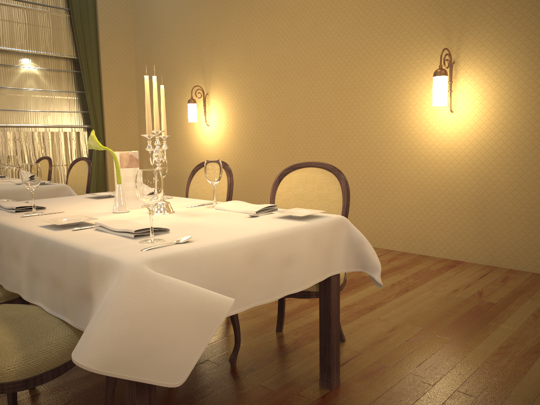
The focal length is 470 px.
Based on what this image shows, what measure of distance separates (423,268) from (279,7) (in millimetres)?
3211

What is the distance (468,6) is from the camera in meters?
3.80

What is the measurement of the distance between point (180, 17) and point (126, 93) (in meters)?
1.52

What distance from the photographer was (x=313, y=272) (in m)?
1.80

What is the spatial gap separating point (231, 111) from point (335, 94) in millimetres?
1575

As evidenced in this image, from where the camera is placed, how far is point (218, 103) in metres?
6.00

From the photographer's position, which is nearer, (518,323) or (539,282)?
(518,323)

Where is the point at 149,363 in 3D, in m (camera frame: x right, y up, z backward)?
(-0.31, -0.41, -1.20)

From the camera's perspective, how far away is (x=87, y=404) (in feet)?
6.33

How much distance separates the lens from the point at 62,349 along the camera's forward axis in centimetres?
143

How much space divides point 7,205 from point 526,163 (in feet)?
11.7

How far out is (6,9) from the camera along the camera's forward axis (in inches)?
236

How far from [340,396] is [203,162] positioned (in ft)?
5.54

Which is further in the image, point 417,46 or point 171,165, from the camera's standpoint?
point 171,165

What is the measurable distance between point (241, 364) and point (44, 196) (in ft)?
7.50

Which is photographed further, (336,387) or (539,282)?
(539,282)

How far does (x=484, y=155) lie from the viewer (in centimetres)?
384

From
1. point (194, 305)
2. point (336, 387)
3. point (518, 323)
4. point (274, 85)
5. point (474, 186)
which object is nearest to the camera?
point (194, 305)

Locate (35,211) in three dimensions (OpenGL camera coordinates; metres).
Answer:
(-1.08, -0.04, -2.15)

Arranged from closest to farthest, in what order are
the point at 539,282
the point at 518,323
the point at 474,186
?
1. the point at 518,323
2. the point at 539,282
3. the point at 474,186

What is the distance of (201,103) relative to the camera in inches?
246

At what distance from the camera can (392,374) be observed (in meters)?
2.13

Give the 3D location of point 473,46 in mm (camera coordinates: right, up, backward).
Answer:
(1660, 1269, -3809)
